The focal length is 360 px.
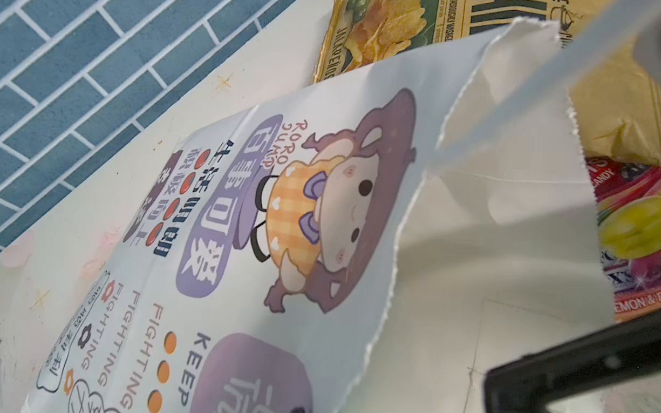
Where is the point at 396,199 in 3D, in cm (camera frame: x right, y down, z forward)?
(1.7, -0.1, 9.9)

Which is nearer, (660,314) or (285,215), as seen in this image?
(660,314)

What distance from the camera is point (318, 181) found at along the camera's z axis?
14.1cm

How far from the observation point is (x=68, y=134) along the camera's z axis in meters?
0.45

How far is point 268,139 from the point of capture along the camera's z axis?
0.599 ft

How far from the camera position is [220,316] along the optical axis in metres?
0.14

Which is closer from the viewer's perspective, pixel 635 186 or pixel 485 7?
pixel 635 186

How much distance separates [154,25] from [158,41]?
18mm

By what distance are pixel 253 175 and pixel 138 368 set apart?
3.67 inches

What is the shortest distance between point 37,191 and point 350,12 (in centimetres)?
45.3

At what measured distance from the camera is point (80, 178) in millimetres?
491

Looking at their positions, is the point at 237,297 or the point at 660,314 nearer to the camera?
the point at 660,314

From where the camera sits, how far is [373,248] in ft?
0.32

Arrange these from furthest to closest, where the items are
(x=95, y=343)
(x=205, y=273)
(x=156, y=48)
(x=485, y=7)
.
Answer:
(x=156, y=48)
(x=485, y=7)
(x=95, y=343)
(x=205, y=273)

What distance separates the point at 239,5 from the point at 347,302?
495mm

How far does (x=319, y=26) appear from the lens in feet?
1.54

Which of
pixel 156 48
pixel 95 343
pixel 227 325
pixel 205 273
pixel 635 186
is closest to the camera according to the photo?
pixel 227 325

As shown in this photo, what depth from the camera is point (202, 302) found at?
0.15 metres

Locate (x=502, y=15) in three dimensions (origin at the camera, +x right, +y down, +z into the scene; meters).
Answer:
(0.131, -0.138, 0.293)

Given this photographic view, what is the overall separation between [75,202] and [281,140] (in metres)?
0.42

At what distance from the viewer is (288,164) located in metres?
0.16

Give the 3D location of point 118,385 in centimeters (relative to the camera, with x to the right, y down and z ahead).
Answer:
(-9.4, 7.4, 15.4)

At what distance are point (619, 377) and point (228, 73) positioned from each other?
49.1 centimetres
